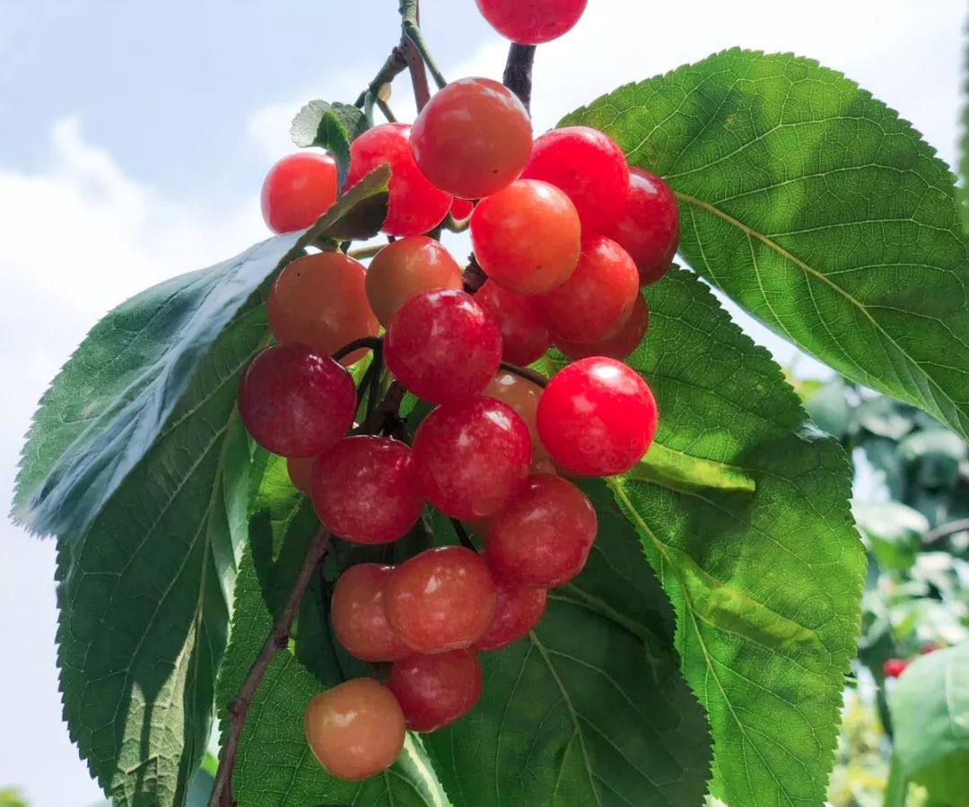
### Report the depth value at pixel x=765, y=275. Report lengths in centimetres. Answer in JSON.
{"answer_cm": 28.7}

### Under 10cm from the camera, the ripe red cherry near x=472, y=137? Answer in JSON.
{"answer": false}

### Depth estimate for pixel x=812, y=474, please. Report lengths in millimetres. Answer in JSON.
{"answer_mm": 280}

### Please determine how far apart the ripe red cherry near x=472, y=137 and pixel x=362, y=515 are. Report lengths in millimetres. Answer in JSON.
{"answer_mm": 57}

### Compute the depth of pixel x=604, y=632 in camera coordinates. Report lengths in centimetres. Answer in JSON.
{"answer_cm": 28.4}

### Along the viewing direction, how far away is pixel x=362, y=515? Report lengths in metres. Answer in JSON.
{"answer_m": 0.233}

